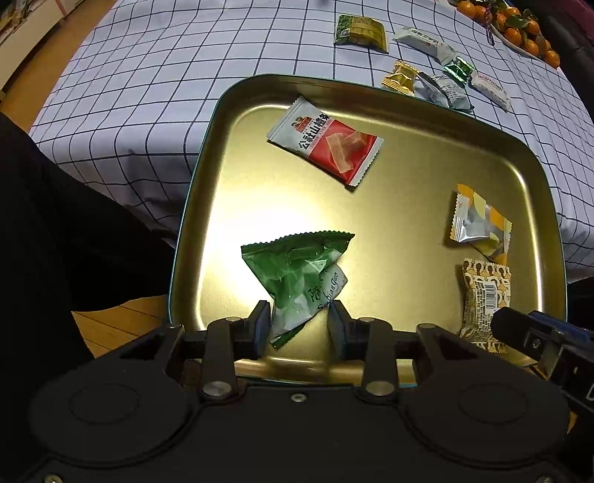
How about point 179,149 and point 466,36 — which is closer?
point 179,149

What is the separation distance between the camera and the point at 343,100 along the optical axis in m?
0.205

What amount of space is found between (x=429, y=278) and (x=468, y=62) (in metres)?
0.329

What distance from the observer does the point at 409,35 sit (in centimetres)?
25.9

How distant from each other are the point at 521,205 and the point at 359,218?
182 mm

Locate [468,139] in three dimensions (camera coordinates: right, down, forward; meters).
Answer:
(0.159, -0.098, 0.214)

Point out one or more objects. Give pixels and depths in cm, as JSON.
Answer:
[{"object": "gold tin tray", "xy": [389, 223], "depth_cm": 19.5}, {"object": "barcode", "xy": [490, 295], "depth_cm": 16.6}, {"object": "red-and-white packet", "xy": [325, 142], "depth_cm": 19.5}, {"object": "blue checked tablecloth", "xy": [166, 74], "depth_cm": 24.9}, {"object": "crumpled green packet", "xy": [297, 275], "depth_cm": 15.0}]

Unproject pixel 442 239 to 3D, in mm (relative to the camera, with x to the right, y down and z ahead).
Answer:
(110, -2, 194)

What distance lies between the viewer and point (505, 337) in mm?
112

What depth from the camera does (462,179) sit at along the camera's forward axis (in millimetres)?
210

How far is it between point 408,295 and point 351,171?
98mm

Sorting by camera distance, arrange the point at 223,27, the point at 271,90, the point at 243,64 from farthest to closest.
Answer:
the point at 223,27
the point at 243,64
the point at 271,90

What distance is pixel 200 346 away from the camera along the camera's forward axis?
9.1 centimetres

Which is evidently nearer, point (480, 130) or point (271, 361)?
point (271, 361)

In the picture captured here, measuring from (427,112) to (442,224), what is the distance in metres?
0.097

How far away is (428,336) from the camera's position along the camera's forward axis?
0.278 feet

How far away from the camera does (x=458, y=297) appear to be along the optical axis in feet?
0.601

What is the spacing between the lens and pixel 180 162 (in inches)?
8.70
